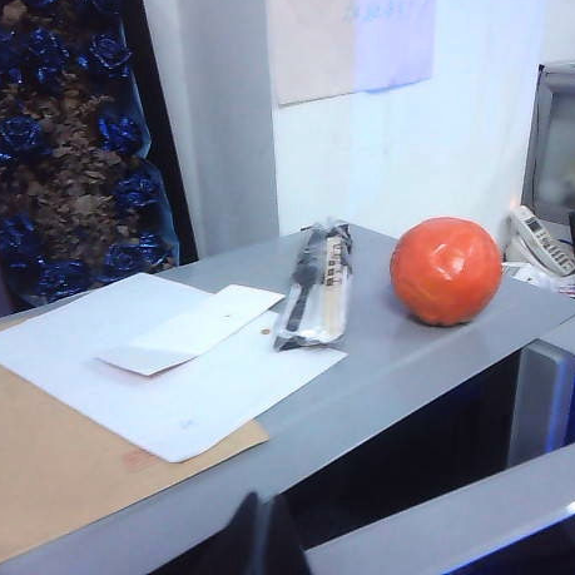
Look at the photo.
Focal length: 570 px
Question: open gripper how much for the small round orange-red orange at (446, 269)? Roughly is fine. Tell me briefly.
Answer: It's about 75 mm across.

Question: Please tell me the depth of the brown card at (21, 476) as seen from the camera. Roughly is fine. Tell me briefly.
Answer: Depth: 274 mm.

Question: Now find how far the small round orange-red orange at (446, 269) is from the brown card at (21, 476). Roughly is fine. Tell me briefly.
Answer: Approximately 263 mm.

